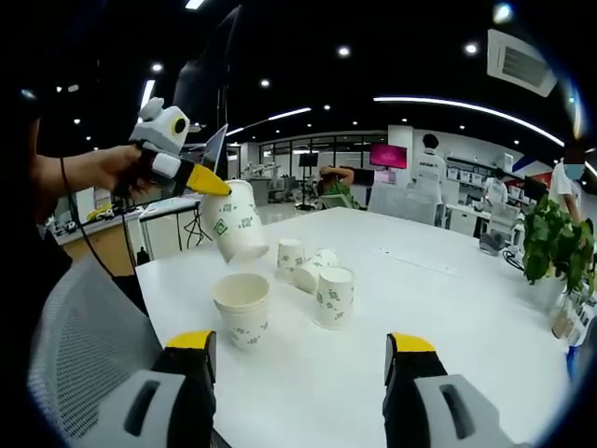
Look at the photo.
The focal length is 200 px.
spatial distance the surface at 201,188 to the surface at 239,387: 232 millimetres
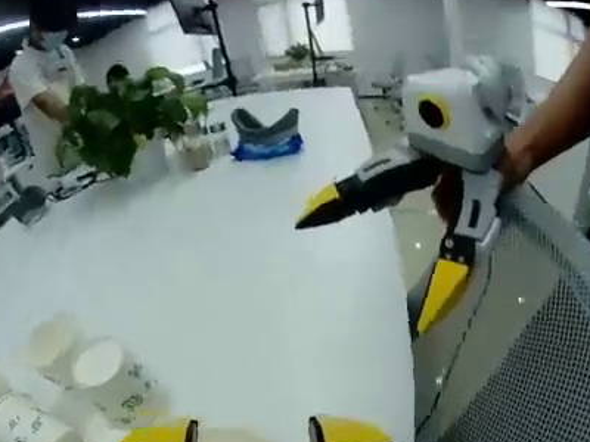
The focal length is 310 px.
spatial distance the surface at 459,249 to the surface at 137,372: 252 millimetres
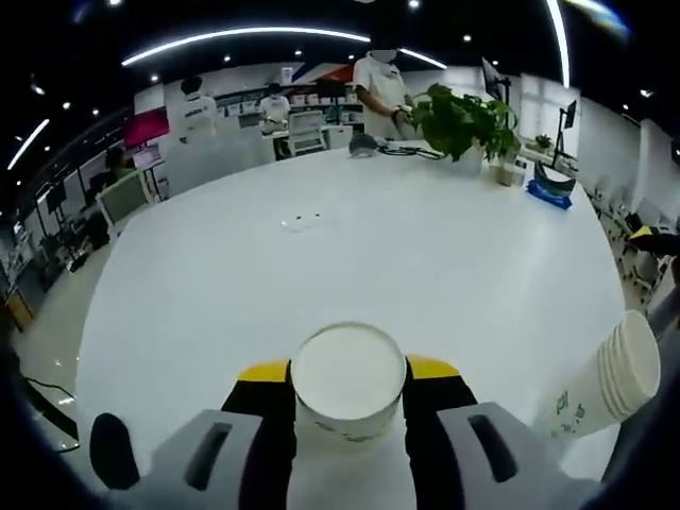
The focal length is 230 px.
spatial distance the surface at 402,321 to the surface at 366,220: 213 millimetres
